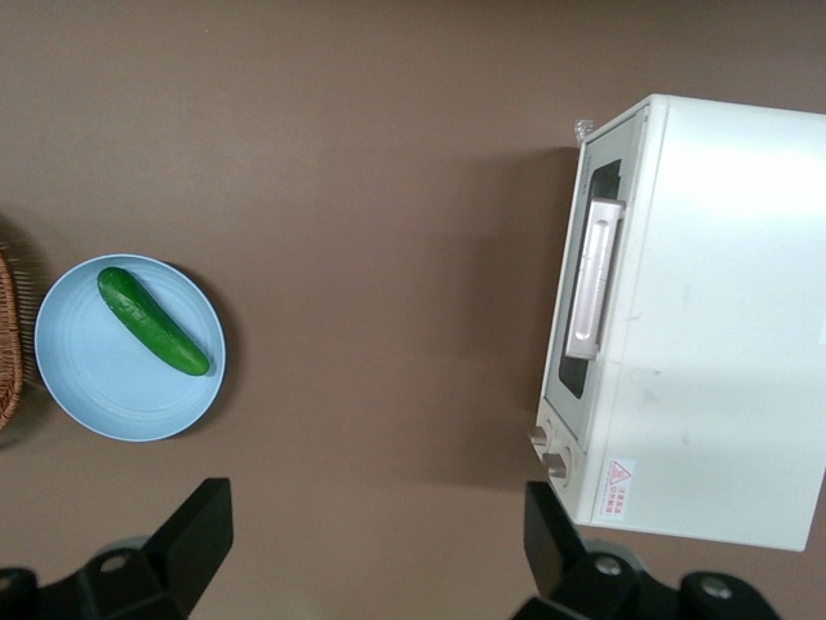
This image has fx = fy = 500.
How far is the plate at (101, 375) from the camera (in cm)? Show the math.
Actual size ≈ 22.1 cm
Edges: (35, 348), (225, 348)
Size in the image = 225 - 35 = 190 px
Depth = focal length * actual size / size in the image = 500 * 22.1 / 190 = 58.2 cm
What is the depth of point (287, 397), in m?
0.617
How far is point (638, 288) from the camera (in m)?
0.393
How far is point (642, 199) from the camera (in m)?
0.386
